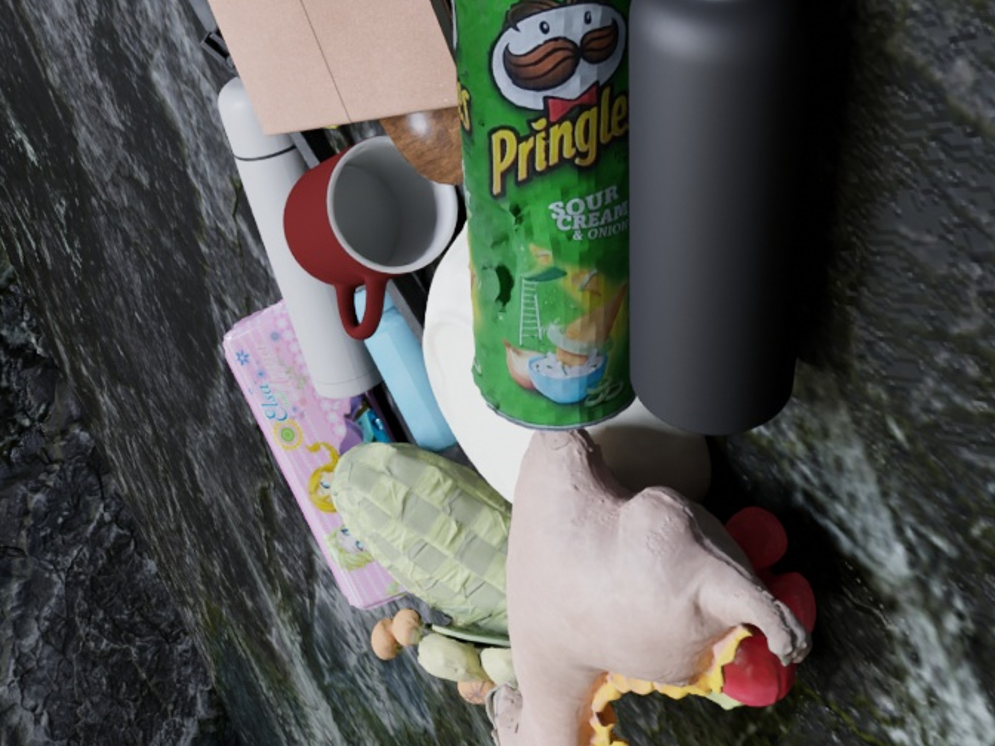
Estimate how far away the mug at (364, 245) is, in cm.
73.6
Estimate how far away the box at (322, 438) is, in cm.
100.8
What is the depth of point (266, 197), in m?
0.854
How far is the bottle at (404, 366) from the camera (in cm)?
83.1
